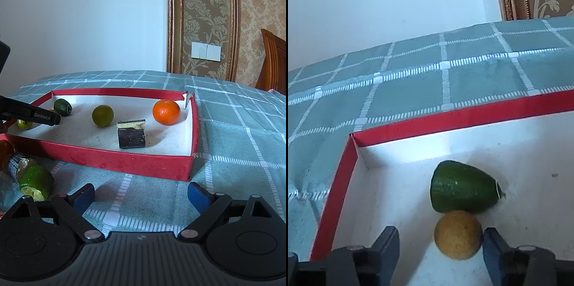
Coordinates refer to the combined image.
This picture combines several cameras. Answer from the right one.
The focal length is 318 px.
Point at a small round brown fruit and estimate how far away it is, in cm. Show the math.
Pixel: (458, 235)
Opposite edges: (454, 259), (460, 210)
Size in the image = √((460 - 454)² + (259 - 210)²) = 49 px
Real size ≈ 2.6 cm
Depth = focal length · real size / size in the image = 318 · 2.6 / 49 = 16.9 cm
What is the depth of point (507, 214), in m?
0.187
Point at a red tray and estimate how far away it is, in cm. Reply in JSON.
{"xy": [537, 106], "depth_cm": 23.1}
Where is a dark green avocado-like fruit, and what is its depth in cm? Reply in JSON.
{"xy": [464, 187], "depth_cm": 17.9}
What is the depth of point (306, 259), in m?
0.189
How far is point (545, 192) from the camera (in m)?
0.194
